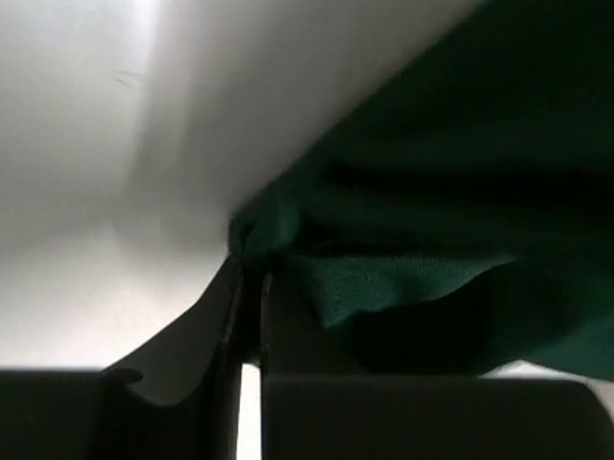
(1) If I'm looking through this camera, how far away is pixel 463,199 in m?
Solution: Approximately 0.17 meters.
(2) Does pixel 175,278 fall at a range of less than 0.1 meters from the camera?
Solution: Nope
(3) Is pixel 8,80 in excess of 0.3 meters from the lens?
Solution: Nope
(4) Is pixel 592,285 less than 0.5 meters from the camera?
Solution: Yep
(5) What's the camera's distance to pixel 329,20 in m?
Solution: Its depth is about 0.15 meters.
